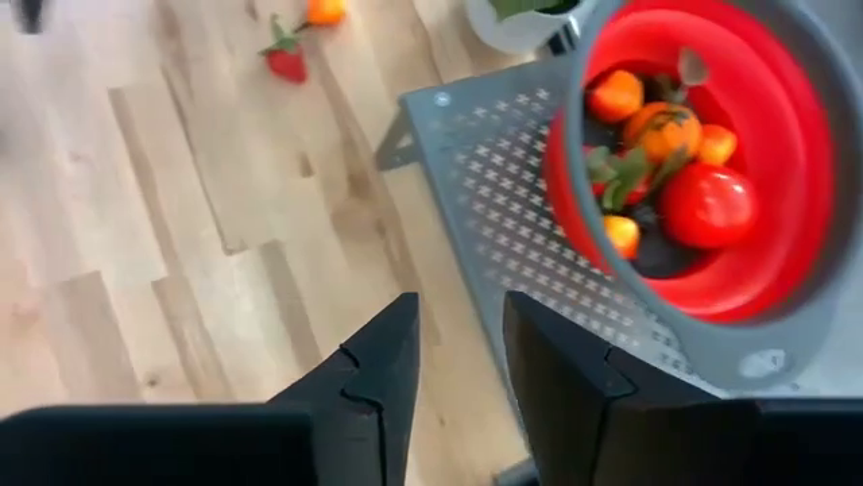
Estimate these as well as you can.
On the image's horizontal axis, does the red bowl at pixel 757,99 fall left or right of the small orange fruit at pixel 615,96? Return JSON.

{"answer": "right"}

Is the small orange fruit at pixel 615,96 narrower than 0.6 in or not? Return JSON.

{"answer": false}

